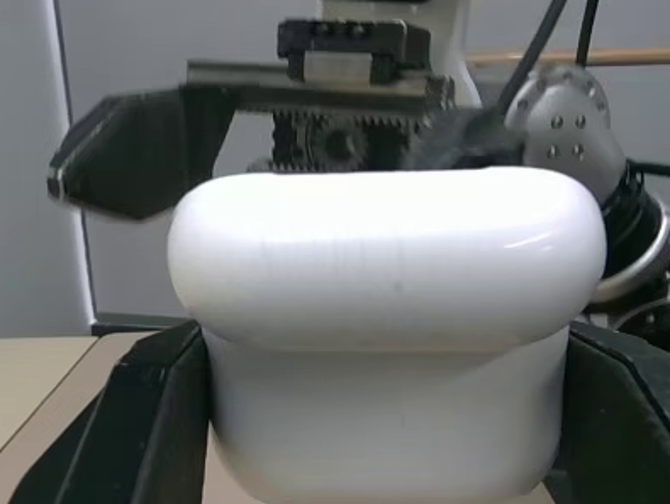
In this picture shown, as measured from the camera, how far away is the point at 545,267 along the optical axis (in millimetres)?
74

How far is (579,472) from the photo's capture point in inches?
3.39

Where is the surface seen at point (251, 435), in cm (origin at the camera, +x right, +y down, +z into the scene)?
(-1.1, 2.5, 8.9)

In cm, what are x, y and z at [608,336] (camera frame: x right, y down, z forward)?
(3.6, 1.1, 8.7)

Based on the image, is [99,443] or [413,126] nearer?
[99,443]

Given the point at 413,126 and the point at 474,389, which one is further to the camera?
the point at 413,126

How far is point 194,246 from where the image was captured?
0.255 ft

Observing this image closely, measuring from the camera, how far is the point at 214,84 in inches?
6.64

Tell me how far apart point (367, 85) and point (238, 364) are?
0.332 ft

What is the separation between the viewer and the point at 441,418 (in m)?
0.087

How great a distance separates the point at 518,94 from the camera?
25.9 cm

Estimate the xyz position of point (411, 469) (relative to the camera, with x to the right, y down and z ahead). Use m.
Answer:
(0.010, 0.030, 0.089)

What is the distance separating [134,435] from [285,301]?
0.022m

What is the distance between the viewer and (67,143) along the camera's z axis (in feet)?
0.423

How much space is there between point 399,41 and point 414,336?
0.107 meters

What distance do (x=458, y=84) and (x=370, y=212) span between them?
0.429ft

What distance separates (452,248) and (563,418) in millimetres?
34

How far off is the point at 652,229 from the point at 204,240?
30.5cm

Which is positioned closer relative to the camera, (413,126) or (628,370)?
(628,370)

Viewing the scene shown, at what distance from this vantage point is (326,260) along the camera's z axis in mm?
75

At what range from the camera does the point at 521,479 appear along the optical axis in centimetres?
8.9
